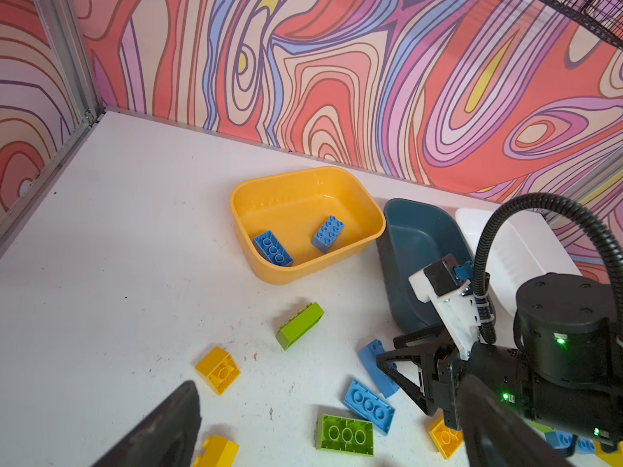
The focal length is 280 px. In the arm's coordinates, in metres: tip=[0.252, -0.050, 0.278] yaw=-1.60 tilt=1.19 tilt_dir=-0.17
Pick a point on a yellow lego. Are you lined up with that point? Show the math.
Yellow lego: pixel (212, 465)
Where the gripper would land, going straight down: (240, 463)
Gap right in the picture ≈ -0.029 m
Gap up in the picture ≈ -0.003 m
Picture right, in the arm's axes = (cos(yaw), sin(yaw)) = (cos(-1.60), sin(-1.60)) = (-0.029, -1.000)
Picture up, in the arm's axes = (-sin(yaw), cos(yaw)) = (1.000, -0.029)
Move = gap right * picture right + gap up * picture up = -0.029 * (-0.029, -1.000) + (-0.003) * (1.000, -0.029) = (-0.002, 0.029) m
Target = tip + move = (0.252, -0.050) + (-0.002, 0.029) = (0.250, -0.021) m
Distance to move = sqrt((-0.002)^2 + 0.029^2) = 0.029 m
Lined up (within 0.02 m)? 0.029 >= 0.02, so no
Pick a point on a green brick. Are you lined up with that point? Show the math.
Green brick: pixel (343, 434)
Where the gripper would land, going straight down: (240, 463)
Gap right in the picture ≈ 0.111 m
Gap up in the picture ≈ 0.025 m
Picture right, in the arm's axes = (cos(yaw), sin(yaw)) = (cos(-1.60), sin(-1.60)) = (-0.029, -1.000)
Picture up, in the arm's axes = (-sin(yaw), cos(yaw)) = (1.000, -0.029)
Move = gap right * picture right + gap up * picture up = 0.111 * (-0.029, -1.000) + 0.025 * (1.000, -0.029) = (0.022, -0.112) m
Target = tip + move = (0.252, -0.050) + (0.022, -0.112) = (0.274, -0.162) m
Distance to move = sqrt(0.022^2 + (-0.112)^2) = 0.114 m
Lined up (within 0.02 m)? 0.114 >= 0.02, so no
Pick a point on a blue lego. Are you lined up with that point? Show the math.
Blue lego: pixel (363, 401)
Where the gripper would land, going straight down: (240, 463)
Gap right in the picture ≈ 0.139 m
Gap up in the picture ≈ 0.059 m
Picture right, in the arm's axes = (cos(yaw), sin(yaw)) = (cos(-1.60), sin(-1.60)) = (-0.029, -1.000)
Picture up, in the arm's axes = (-sin(yaw), cos(yaw)) = (1.000, -0.029)
Move = gap right * picture right + gap up * picture up = 0.139 * (-0.029, -1.000) + 0.059 * (1.000, -0.029) = (0.055, -0.141) m
Target = tip + move = (0.252, -0.050) + (0.055, -0.141) = (0.307, -0.191) m
Distance to move = sqrt(0.055^2 + (-0.141)^2) = 0.151 m
Lined up (within 0.02 m)? 0.151 >= 0.02, so no
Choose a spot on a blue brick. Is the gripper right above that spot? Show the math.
Blue brick: pixel (333, 227)
Where the gripper would land, going straight down: (240, 463)
Gap right in the picture ≈ 0.100 m
Gap up in the picture ≈ 0.314 m
Picture right, in the arm's axes = (cos(yaw), sin(yaw)) = (cos(-1.60), sin(-1.60)) = (-0.029, -1.000)
Picture up, in the arm's axes = (-sin(yaw), cos(yaw)) = (1.000, -0.029)
Move = gap right * picture right + gap up * picture up = 0.100 * (-0.029, -1.000) + 0.314 * (1.000, -0.029) = (0.311, -0.109) m
Target = tip + move = (0.252, -0.050) + (0.311, -0.109) = (0.563, -0.159) m
Distance to move = sqrt(0.311^2 + (-0.109)^2) = 0.330 m
Lined up (within 0.02 m)? 0.330 >= 0.02, so no
